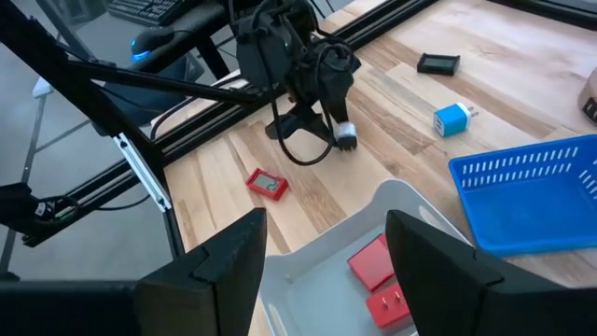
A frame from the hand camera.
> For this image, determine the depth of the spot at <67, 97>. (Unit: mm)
Somewhere near 447 mm.
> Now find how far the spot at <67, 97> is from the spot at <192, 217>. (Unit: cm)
About 26 cm, straight-line.
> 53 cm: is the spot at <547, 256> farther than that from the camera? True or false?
false
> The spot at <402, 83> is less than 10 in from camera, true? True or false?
false
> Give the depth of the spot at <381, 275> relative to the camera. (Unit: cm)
33 cm, roughly.
